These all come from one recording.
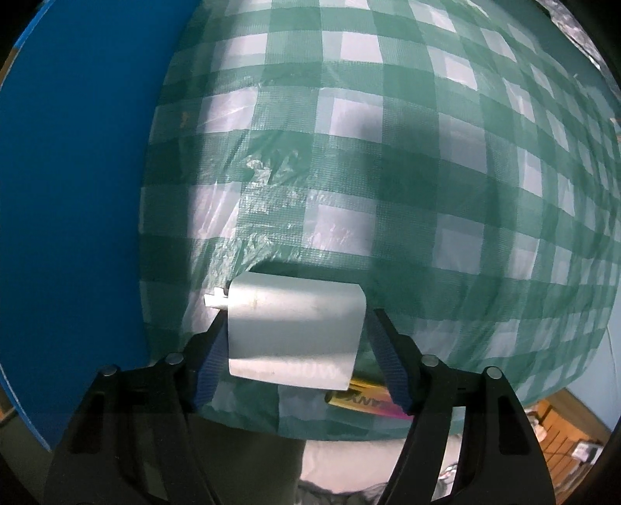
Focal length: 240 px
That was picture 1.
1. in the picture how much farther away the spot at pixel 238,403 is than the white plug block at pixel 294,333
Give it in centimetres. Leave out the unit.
2.8
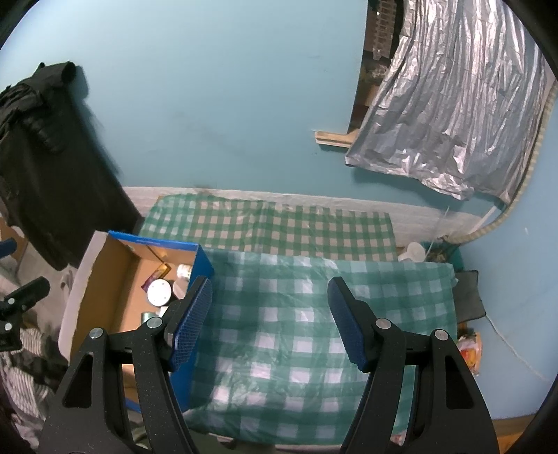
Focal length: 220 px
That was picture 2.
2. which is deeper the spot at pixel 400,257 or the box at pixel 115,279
spot at pixel 400,257
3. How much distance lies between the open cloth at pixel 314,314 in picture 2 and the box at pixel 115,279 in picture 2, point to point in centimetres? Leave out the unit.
43.4
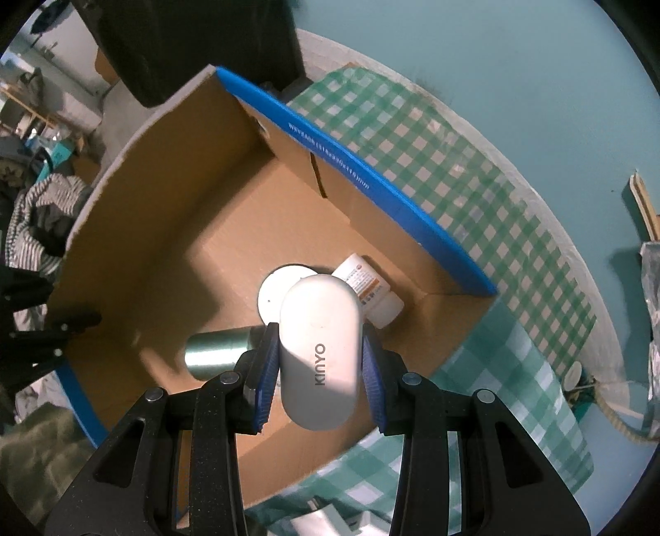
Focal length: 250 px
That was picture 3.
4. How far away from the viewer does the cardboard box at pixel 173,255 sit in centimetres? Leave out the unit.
23.6
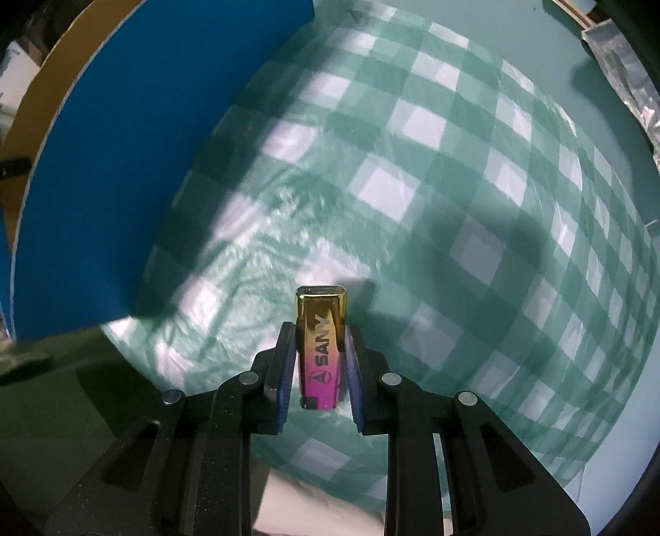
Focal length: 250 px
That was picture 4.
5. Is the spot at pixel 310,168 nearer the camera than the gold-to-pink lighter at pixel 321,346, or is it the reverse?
gold-to-pink lighter at pixel 321,346
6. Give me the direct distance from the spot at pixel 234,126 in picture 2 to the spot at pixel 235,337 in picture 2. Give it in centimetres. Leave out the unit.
63.4
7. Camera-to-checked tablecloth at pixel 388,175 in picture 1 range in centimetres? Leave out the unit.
10.6
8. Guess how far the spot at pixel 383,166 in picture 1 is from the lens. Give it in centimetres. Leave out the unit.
10.6
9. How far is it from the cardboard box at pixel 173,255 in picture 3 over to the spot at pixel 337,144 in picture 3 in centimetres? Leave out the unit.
20.9
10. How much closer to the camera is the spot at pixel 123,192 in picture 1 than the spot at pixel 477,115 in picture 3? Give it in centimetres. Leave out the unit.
34.3
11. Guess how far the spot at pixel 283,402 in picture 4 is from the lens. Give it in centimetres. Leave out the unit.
7.1
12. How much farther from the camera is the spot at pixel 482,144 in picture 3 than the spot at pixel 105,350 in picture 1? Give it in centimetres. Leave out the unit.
41.1
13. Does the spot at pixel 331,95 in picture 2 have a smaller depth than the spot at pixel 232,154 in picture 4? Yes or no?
no
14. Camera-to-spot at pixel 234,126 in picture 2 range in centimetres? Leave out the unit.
67.3
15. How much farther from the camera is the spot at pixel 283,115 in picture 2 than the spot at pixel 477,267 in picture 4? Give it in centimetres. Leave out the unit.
49.3
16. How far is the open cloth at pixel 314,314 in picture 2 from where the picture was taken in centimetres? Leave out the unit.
38.3
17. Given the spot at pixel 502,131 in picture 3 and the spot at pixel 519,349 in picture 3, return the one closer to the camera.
spot at pixel 519,349 in picture 3
